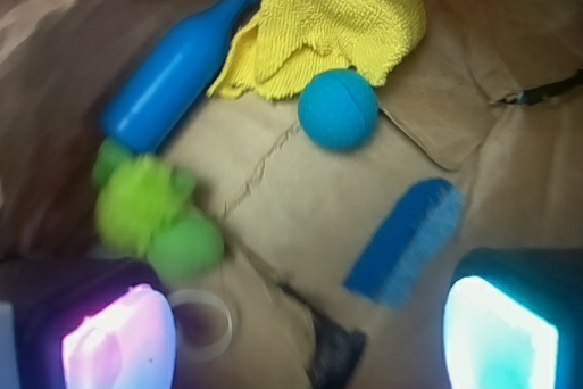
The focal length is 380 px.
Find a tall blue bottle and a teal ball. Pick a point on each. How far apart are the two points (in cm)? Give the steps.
Tall blue bottle: at (177, 68), depth ≈ 19.3 cm
Teal ball: at (338, 109), depth ≈ 17.5 cm
Difference in the image plane ≈ 8.4 cm
Depth difference = 19.3 − 17.5 = 1.8 cm
Distance = √(difference in the image plane² + depth difference²) = √(8.4² + 1.8²) = 8.6 cm
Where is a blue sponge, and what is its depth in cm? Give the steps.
Location: (405, 241)
Edge pixels: (366, 297), (450, 183)
Size in the image = √((450 − 366)² + (297 − 183)²) = 142 px
True size ≈ 7.0 cm
Depth = focal length × true size / size in the image = 380 × 7.0 / 142 = 18.7 cm
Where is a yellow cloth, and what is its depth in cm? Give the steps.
Location: (332, 16)
Edge pixels: (258, 11), (389, 73)
Size in the image = √((389 − 258)² + (73 − 11)²) = 145 px
True size ≈ 7.0 cm
Depth = focal length × true size / size in the image = 380 × 7.0 / 145 = 18.3 cm
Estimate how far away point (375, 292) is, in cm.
17.5
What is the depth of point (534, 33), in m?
0.145
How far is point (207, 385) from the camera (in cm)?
18.9
